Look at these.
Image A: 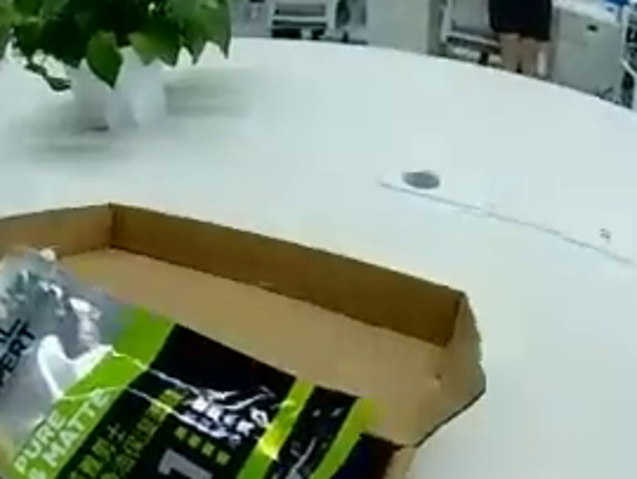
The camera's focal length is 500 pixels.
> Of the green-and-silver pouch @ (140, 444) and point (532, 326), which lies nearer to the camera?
green-and-silver pouch @ (140, 444)
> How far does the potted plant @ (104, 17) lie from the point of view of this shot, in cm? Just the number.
57.5
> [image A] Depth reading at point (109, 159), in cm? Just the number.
62.2
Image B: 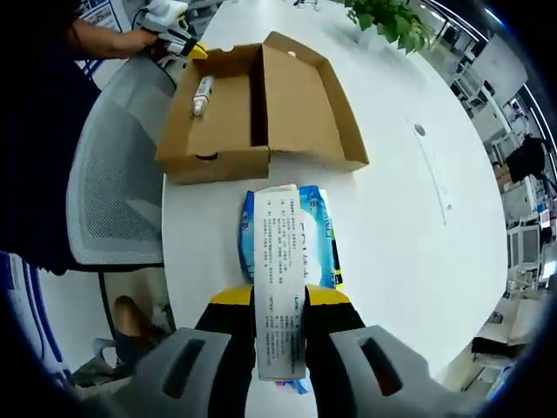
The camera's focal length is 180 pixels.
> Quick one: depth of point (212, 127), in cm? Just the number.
31.2
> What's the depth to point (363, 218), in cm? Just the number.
28.2
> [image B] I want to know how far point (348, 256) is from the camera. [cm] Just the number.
26.6
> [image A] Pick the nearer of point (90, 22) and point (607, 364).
point (607, 364)
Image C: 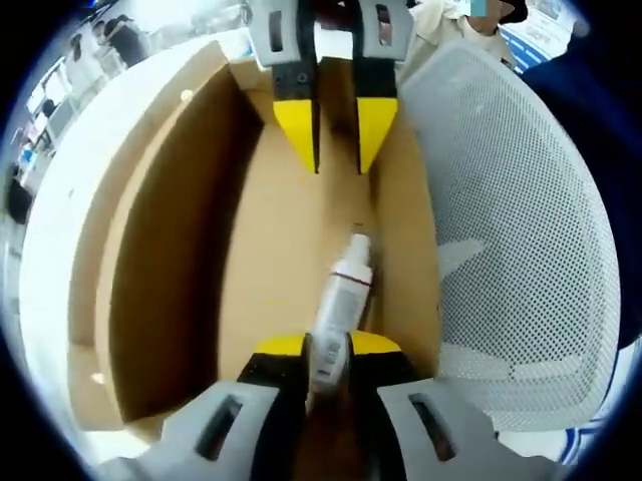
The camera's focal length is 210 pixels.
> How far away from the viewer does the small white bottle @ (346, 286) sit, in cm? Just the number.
13.3
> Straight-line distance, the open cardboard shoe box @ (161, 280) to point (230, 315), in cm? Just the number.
6.2
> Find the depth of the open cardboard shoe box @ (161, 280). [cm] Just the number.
9.8
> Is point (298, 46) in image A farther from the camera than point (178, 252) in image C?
Yes.
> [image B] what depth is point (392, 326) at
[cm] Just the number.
23.3
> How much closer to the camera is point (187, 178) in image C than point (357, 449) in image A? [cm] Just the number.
7.4
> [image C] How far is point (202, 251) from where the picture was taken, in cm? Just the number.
14.8
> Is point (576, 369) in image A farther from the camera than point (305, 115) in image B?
Yes.
